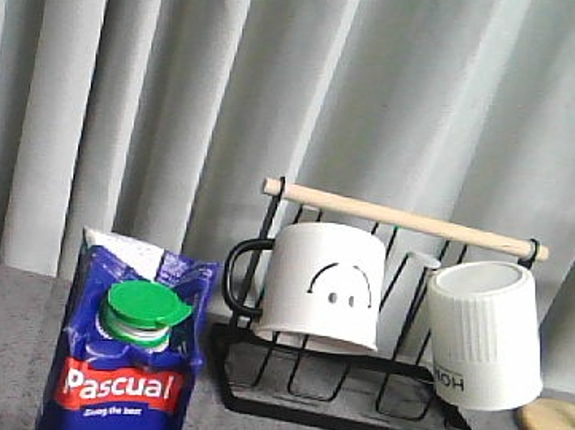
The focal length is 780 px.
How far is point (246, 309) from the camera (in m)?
0.62
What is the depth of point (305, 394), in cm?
68.9
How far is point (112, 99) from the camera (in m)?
0.70
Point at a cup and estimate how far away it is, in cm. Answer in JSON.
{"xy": [483, 314], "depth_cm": 59.3}
